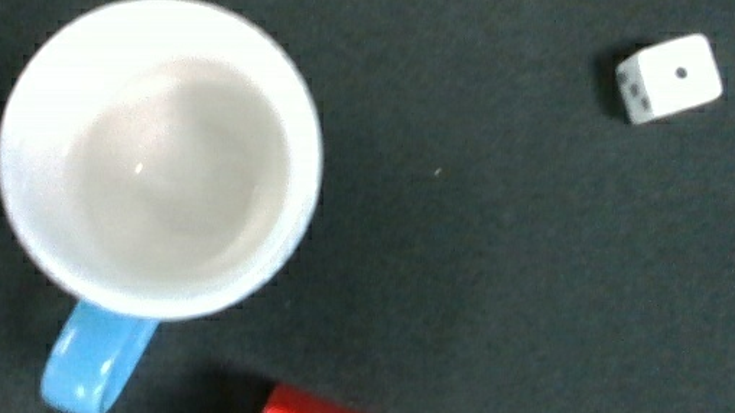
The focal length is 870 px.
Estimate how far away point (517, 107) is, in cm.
22.1
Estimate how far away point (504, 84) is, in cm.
22.1
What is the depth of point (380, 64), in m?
0.222
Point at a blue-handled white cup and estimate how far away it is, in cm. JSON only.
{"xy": [159, 143], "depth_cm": 21.3}
